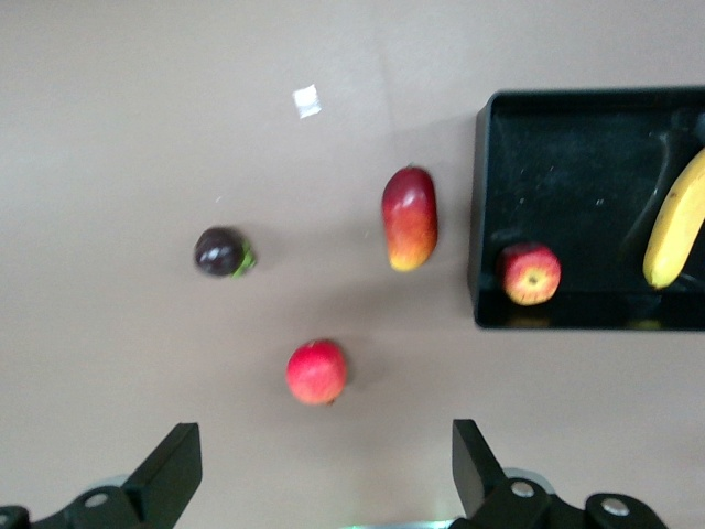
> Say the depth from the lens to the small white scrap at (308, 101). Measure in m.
0.491 m
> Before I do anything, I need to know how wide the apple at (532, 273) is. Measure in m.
0.064 m
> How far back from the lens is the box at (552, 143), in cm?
48.9 cm
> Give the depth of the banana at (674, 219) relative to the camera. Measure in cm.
45.8 cm
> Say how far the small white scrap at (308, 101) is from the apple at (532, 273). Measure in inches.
12.6 in
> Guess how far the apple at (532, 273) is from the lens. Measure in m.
0.470 m
